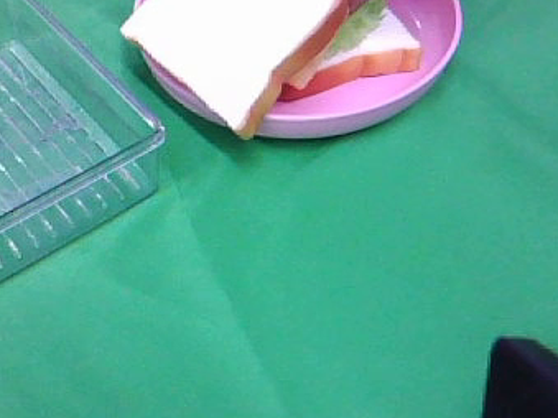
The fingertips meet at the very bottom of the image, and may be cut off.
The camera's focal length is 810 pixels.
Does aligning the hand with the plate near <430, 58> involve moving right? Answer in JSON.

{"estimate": true}

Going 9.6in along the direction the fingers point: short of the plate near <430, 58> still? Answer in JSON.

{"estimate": true}

